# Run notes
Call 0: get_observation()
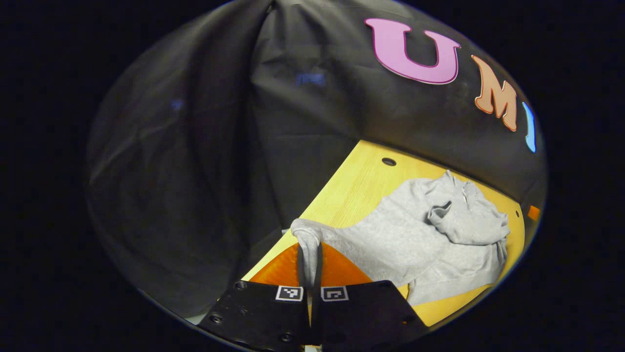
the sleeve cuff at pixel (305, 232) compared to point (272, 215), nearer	the sleeve cuff at pixel (305, 232)
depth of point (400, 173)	45.0 centimetres
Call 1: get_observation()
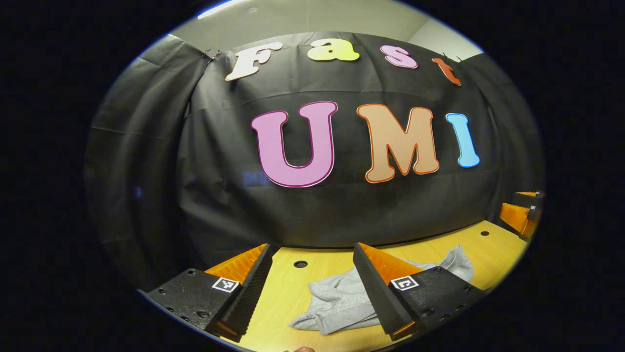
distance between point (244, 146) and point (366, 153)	44.3 centimetres
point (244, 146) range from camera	54.7 centimetres
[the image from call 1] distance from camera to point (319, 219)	52.8 centimetres
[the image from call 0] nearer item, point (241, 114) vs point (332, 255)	point (332, 255)
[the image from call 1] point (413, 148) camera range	46.2 centimetres
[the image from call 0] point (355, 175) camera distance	43.9 centimetres
